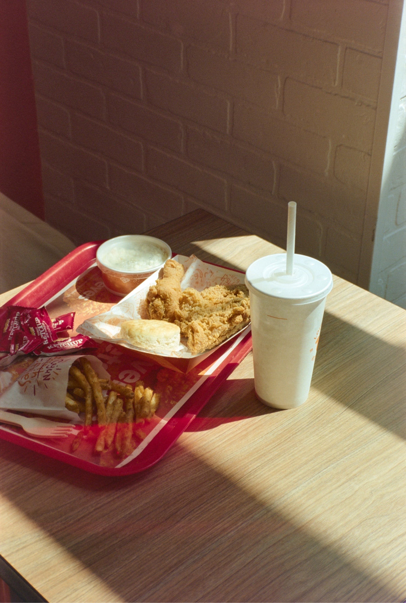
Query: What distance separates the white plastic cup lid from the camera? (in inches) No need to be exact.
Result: 38
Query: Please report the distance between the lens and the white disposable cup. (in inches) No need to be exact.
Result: 38
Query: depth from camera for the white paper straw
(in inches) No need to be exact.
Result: 38
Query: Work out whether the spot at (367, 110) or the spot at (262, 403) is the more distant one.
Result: spot at (367, 110)
